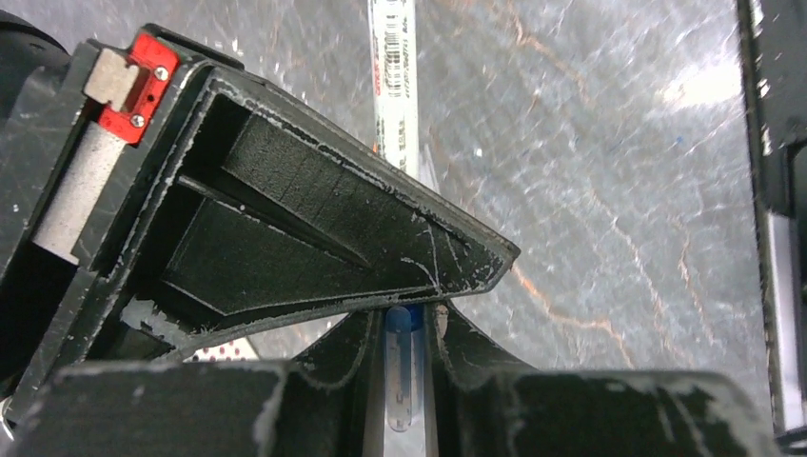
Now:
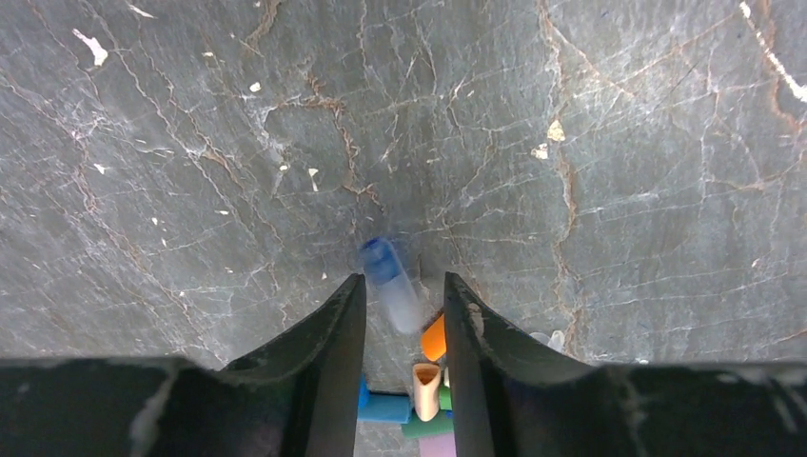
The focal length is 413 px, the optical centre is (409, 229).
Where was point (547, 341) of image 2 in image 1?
[425, 152]
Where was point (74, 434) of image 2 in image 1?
on the gripper
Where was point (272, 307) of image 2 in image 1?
hidden
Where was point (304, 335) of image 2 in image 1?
on the gripper
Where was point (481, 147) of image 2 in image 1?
[353, 57]
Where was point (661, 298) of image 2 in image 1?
[459, 105]
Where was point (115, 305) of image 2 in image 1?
hidden
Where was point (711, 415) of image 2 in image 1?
on the gripper
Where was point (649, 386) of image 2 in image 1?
on the gripper
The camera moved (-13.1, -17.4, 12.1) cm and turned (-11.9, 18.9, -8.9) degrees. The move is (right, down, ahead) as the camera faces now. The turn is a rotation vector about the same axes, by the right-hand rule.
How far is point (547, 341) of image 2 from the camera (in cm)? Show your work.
In image 1: (425, 152)
Lens distortion: small
Corrected for the turn = (425, 152) rotated by (11.9, -18.9, 8.9) degrees = (302, 45)
Disparity in y = 45 − 341 = -296 px
Pixels from centre = 45 − 229 = -184 px
Depth = (focal length × move down − pixels from centre × move ahead) / disparity = (413 × (-17.4) − (-184) × 12.1) / (-296) = (-7186.2 − (-2226.4)) / (-296) = -4959.8 / (-296) = 16.8 cm
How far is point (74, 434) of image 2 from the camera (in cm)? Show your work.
In image 1: it moves with the camera, so can't triangulate
Estimated depth ≈ 3.1 cm
